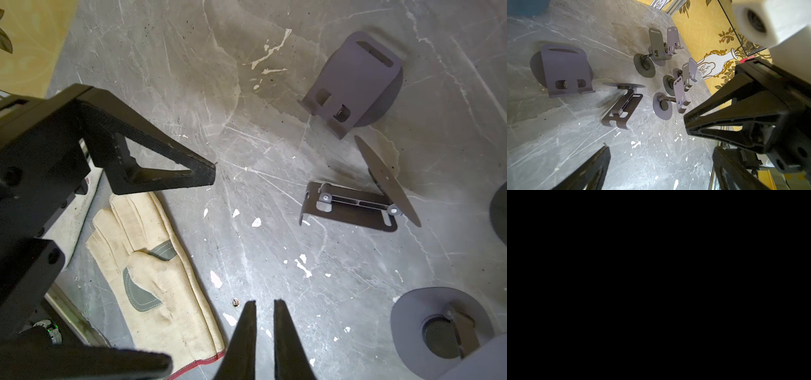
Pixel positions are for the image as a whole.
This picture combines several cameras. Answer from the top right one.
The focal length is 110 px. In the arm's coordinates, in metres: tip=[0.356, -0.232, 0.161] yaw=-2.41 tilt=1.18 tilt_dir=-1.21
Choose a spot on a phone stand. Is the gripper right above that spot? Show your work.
Phone stand: pixel (622, 107)
Spot straight below the gripper: (604, 158)
Offset right in the image ≈ -0.002 m
Offset up in the image ≈ 0.078 m
Image right, in the arm's axes = (cos(yaw), sin(yaw)) = (cos(-2.41), sin(-2.41)) = (-0.744, -0.668)
Image up, in the arm's axes = (-sin(yaw), cos(yaw)) = (0.668, -0.744)
Move = offset right · image right + offset up · image up = -0.002 · (-0.744, -0.668) + 0.078 · (0.668, -0.744) = (0.054, -0.057) m
Target = tip + move = (0.356, -0.232) + (0.054, -0.057) = (0.410, -0.289) m
Length of the move = √(0.054² + (-0.057)²) = 0.079 m
Lined up (within 0.02 m)? 0.079 ≥ 0.02, so no
